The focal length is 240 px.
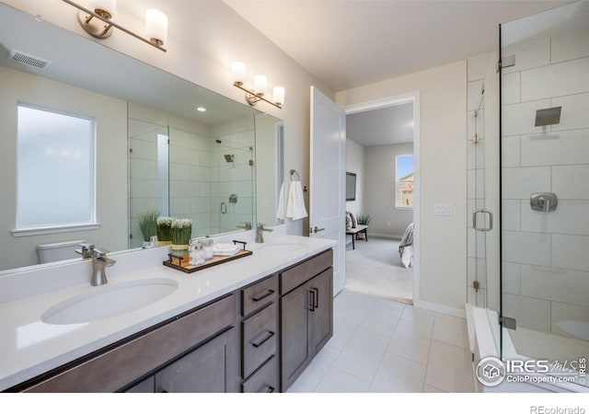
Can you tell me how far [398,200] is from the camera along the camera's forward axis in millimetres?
6543

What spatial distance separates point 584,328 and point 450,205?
1.24 metres

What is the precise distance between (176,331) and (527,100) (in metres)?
2.51

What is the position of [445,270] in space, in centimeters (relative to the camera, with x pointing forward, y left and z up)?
(248, -159, -66)

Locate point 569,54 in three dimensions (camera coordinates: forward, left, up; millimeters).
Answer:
(1602, -1863, 1033)

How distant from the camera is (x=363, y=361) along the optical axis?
1.70 meters

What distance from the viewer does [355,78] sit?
2719mm

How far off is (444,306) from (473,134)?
1.77 meters

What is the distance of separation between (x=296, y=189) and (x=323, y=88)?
1419mm

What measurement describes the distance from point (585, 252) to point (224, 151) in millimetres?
2612

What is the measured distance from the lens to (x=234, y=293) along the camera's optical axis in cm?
102

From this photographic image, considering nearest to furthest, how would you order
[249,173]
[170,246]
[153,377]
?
[153,377]
[170,246]
[249,173]

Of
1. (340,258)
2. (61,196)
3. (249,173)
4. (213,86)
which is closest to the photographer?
(61,196)

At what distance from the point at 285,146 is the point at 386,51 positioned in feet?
4.26

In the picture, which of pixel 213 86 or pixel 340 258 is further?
pixel 340 258

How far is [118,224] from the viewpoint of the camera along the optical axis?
115cm

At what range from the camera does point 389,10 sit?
5.60 ft

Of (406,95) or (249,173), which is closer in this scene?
(249,173)

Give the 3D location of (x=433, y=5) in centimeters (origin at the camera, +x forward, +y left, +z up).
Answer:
(167, -98, 142)

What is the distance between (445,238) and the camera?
2477 millimetres

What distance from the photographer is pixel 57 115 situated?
3.20 feet

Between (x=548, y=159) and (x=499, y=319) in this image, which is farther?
(x=548, y=159)

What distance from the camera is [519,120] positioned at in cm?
165
